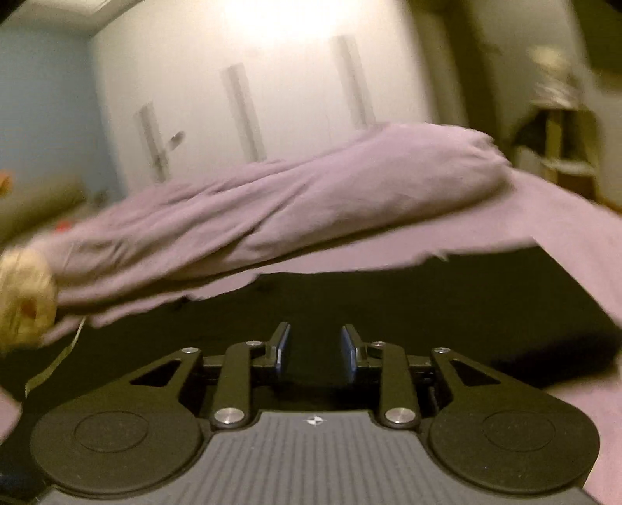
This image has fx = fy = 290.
Given 23 centimetres, is point [396, 133] nearer the camera than that? no
How far do you reckon point [321, 118] is from point [430, 241] (centimeters)? 164.2 centimetres
what is distance of point [430, 241] to the camera
Give it in centimeters. 41.9 centimetres
Tell me whether point [340, 256] is closer to the camera than point [186, 70]. yes
With point [73, 274] as zero, what's the depth of point [261, 108] (centimeters)? 123.0 centimetres
Point [321, 118] closer than 100 centimetres to the lens? no
Point [340, 256] and point [186, 70]: distance (centimeters)? 203.6 centimetres
